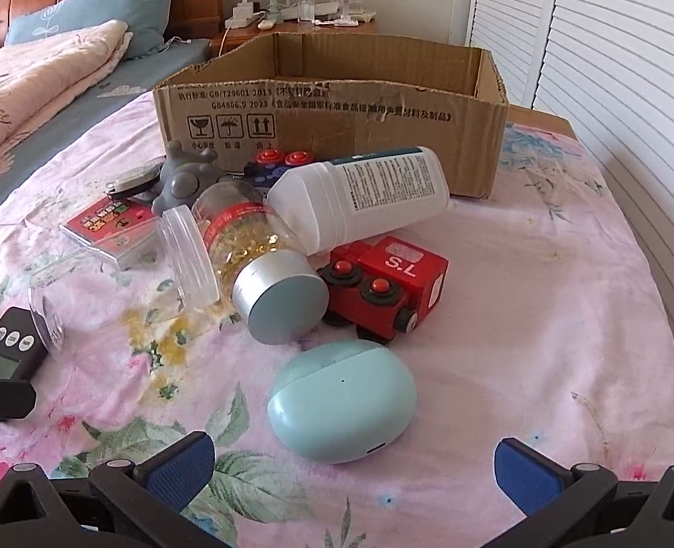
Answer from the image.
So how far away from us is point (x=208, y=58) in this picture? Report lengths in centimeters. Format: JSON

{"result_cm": 114.9}

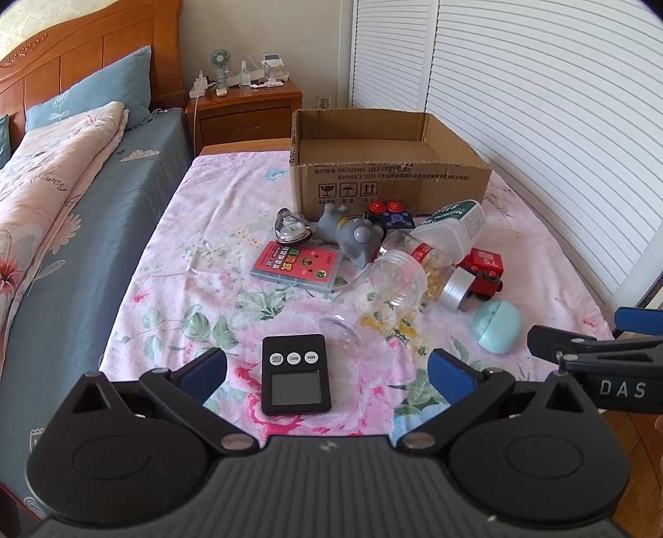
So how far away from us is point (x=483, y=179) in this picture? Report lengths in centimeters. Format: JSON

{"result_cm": 34.5}

